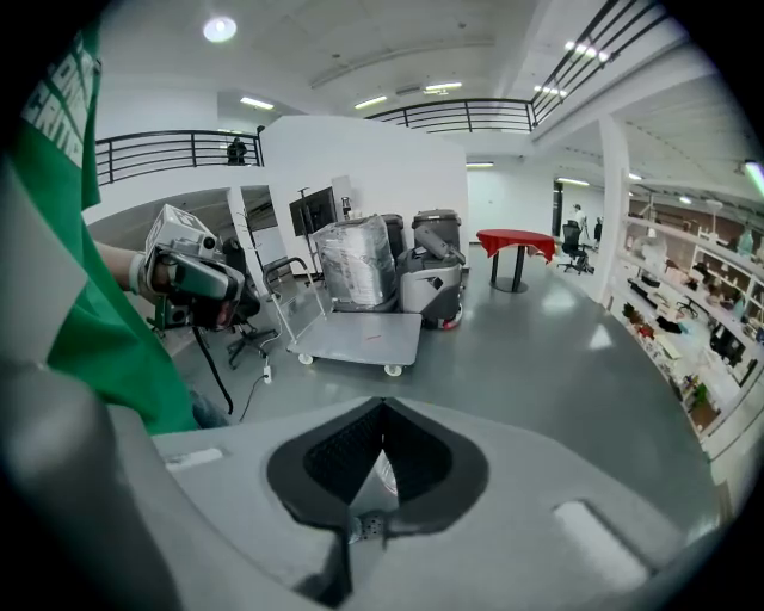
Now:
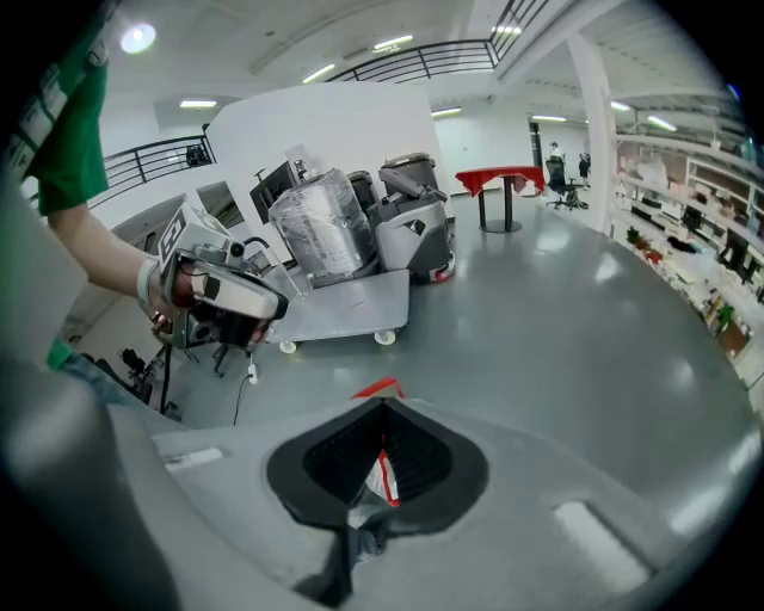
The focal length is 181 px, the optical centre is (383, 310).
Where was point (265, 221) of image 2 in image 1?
[298, 233]
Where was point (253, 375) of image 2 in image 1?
[268, 376]
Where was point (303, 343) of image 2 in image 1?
[320, 358]
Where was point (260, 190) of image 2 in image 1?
[300, 205]
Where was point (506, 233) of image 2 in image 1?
[513, 293]
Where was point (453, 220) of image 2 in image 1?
[467, 270]
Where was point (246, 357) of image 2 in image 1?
[262, 357]
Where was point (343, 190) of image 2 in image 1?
[380, 235]
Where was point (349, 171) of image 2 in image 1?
[385, 212]
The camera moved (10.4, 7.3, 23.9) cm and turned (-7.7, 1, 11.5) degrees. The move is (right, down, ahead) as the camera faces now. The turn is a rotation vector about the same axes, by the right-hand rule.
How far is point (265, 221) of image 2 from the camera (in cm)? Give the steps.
In image 1: (298, 233)
Lens distortion: too large to triangulate
Depth by eye: about 277.4 cm
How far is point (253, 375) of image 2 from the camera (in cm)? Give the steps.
In image 1: (268, 376)
Lens distortion: too large to triangulate
Depth by eye: about 116.8 cm
